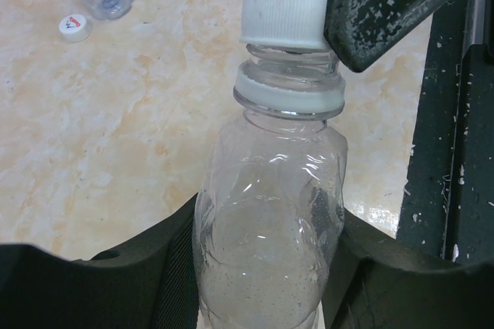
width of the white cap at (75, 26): 3 cm
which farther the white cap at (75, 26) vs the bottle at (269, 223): the white cap
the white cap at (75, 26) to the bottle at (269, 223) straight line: 37 cm
